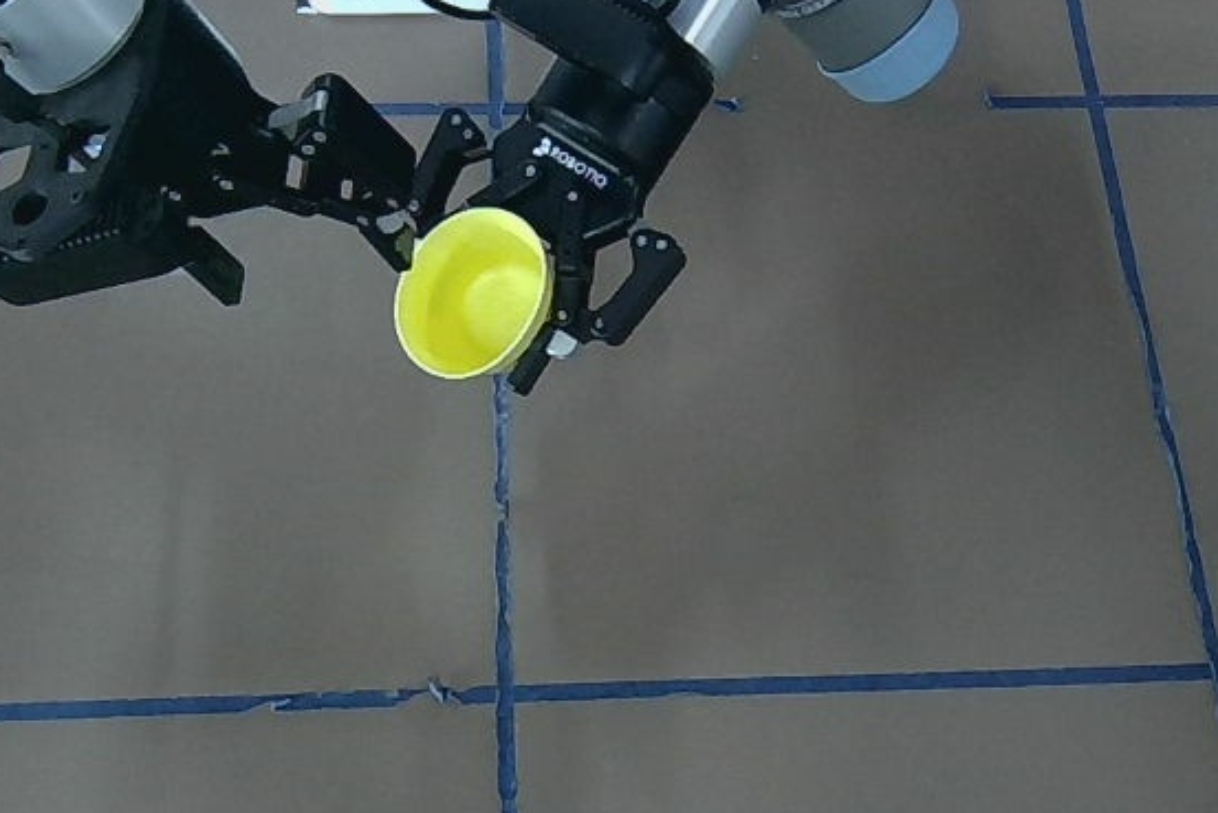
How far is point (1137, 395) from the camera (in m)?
0.93
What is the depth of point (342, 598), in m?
0.85
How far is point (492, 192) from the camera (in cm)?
74.5
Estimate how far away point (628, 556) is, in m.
0.87
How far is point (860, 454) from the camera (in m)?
0.91
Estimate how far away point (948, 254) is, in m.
0.97
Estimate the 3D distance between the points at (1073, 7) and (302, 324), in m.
0.58
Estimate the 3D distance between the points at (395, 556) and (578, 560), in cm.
10.4
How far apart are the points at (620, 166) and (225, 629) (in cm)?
33.6
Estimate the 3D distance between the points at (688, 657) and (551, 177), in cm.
27.6
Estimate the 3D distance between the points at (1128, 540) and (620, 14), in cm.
42.6
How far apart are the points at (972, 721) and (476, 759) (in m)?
0.28
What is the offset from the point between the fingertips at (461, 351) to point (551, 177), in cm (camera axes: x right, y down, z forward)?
4.6, -8.3, -1.7
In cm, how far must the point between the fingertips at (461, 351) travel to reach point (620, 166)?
12.0
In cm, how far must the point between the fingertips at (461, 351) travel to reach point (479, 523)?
14.5
